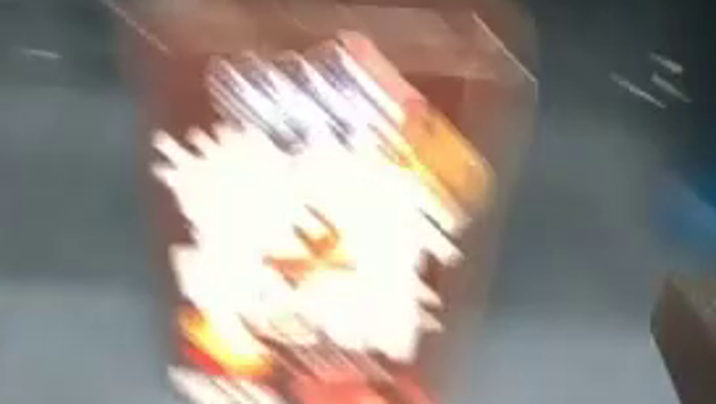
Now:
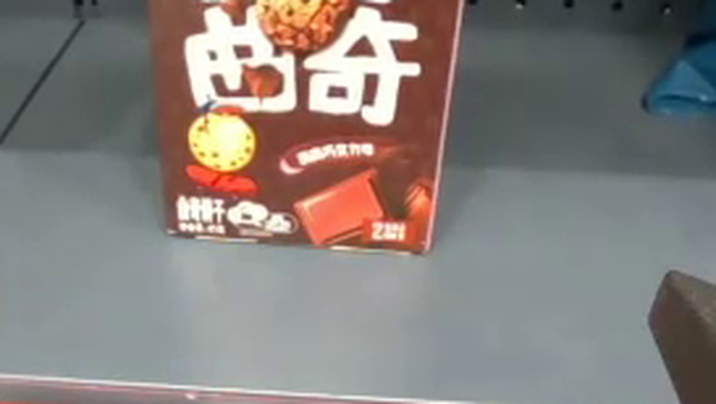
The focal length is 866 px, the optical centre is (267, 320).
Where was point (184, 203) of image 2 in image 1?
[186, 373]
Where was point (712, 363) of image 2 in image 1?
on the gripper
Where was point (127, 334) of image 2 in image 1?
out of view
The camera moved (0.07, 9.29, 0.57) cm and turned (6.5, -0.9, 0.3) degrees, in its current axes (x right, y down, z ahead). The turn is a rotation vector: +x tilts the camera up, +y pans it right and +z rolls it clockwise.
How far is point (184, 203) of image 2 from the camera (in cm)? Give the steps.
Same point in image 1: (186, 373)
Lens distortion: small
Corrected for the turn = (186, 373) rotated by (-6.5, 0.9, -0.3) degrees = (199, 473)
Disparity in y = 473 - 203 = 270 px
Pixels from centre = 473 - 320 = 153 px
Depth = (focal length * move down - pixels from centre * move ahead) / disparity = (866 * 9.29 - 153 * 0.57) / 270 = (8045.14 - 87.21) / 270 = 7957.93 / 270 = 29.5 cm
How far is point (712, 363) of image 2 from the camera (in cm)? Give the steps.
Same point in image 1: it moves with the camera, so can't triangulate
Depth ~ 10.7 cm
